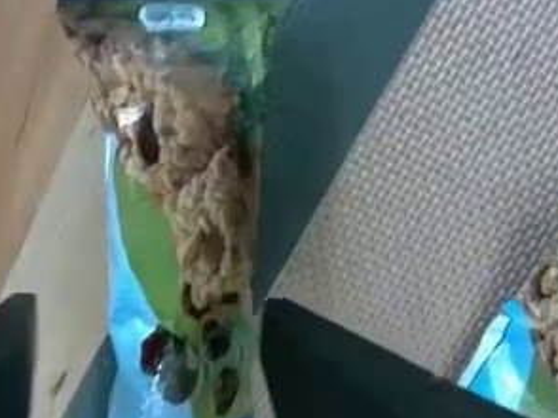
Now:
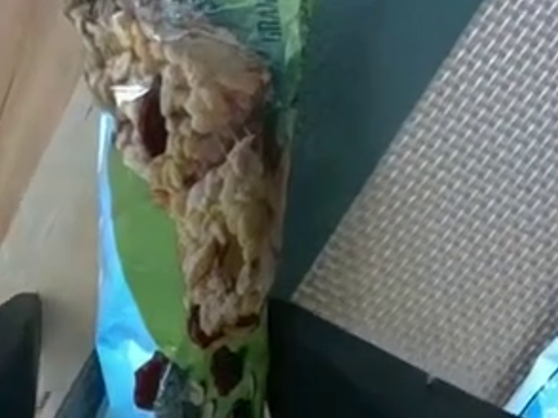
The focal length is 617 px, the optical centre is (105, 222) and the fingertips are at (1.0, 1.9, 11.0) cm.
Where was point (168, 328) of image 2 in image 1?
[167, 305]
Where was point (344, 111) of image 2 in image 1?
[310, 130]
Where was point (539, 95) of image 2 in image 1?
[468, 110]
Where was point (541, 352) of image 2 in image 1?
[488, 327]
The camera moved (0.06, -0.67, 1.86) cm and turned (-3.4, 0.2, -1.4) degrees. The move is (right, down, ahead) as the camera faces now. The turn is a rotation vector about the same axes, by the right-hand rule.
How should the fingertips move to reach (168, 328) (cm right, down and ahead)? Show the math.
Same point in image 1: (167, 305)
Lens distortion: small
Without the rotation = (167, 305) rotated by (3.4, -0.2, 1.4) degrees = (163, 269)
Shift in y = 269 - 328 = -59 px
Pixels from centre = 269 - 222 = 47 px
Depth = (focal length · move down - pixels from centre · move ahead) / shift = (617 · (-0.67) - 47 · 1.86) / (-59) = (-413.39 - 87.42) / (-59) = -500.81 / (-59) = 8.5 cm
Right of the camera = (x - centre x) · depth / focal length = (168 - 105) · 8.5 / 617 = 0.9 cm
Down from the camera = (y - centre y) · depth / focal length = (328 - 222) · 8.5 / 617 = 1.5 cm
From the fingertips = (right, down, depth) - fingertips = (0.9, 1.5, 8.5) - (1.0, 1.9, 11.0) = (-0.1, -0.4, -2.5) cm
Between the fingers? maybe
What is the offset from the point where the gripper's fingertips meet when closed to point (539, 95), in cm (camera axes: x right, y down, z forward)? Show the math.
Same point in image 1: (468, 110)
Lens distortion: small
Without the rotation = (468, 110) rotated by (3.4, -0.2, 1.4) degrees = (473, 81)
Shift in x = 473 - 539 = -66 px
Pixels from centre = 473 - 105 = 368 px
Depth = (focal length · move right - pixels from centre · move ahead) / shift = (617 · 0.06 - 368 · 1.86) / (-66) = (37.02 - 684.48) / (-66) = -647.46 / (-66) = 9.8 cm
Right of the camera = (x - centre x) · depth / focal length = (539 - 105) · 9.8 / 617 = 6.9 cm
Down from the camera = (y - centre y) · depth / focal length = (95 - 222) · 9.8 / 617 = -2.0 cm
From the fingertips = (right, down, depth) - fingertips = (6.9, -2.0, 9.8) - (1.0, 1.9, 11.0) = (5.9, -3.9, -1.2) cm
Between the fingers? no
